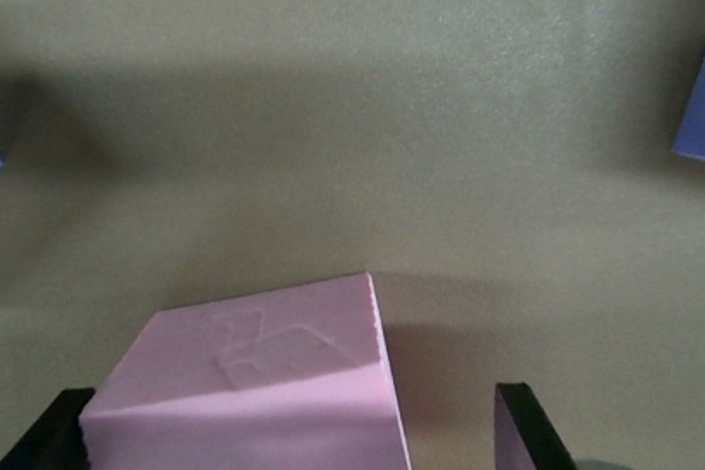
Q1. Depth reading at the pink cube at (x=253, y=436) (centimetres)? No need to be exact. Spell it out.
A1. Thirteen centimetres

